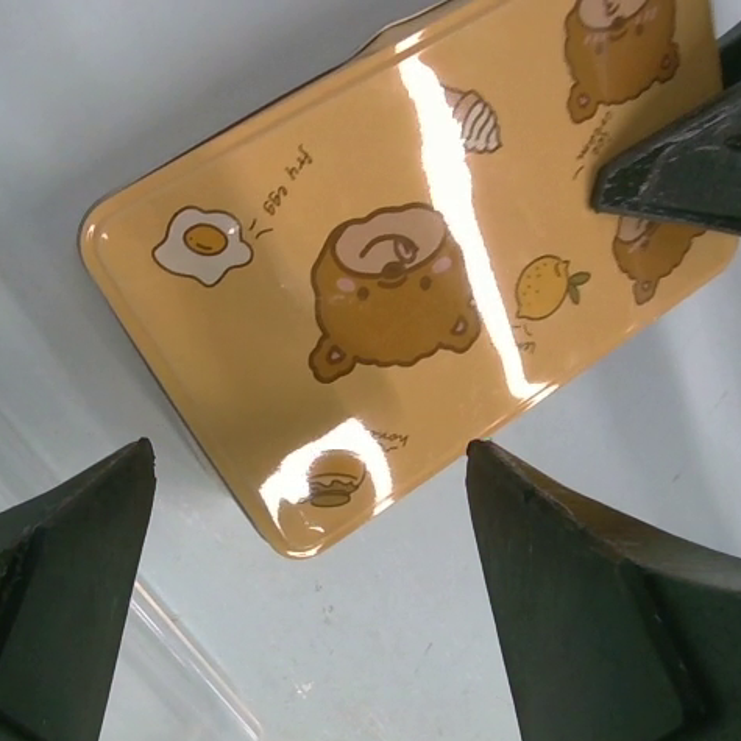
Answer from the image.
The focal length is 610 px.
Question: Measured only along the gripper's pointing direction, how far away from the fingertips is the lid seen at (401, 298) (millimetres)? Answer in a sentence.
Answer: Depth-wise, along the approach, the lid seen at (401, 298) lies in front of the fingers by 45 mm.

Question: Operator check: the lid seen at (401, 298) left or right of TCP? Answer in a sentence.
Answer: Relative to the gripper, the lid seen at (401, 298) is on the right.

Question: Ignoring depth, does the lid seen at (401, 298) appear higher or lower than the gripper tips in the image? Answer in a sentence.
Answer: The lid seen at (401, 298) is higher in the image.

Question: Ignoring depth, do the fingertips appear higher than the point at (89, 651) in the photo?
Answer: Yes.

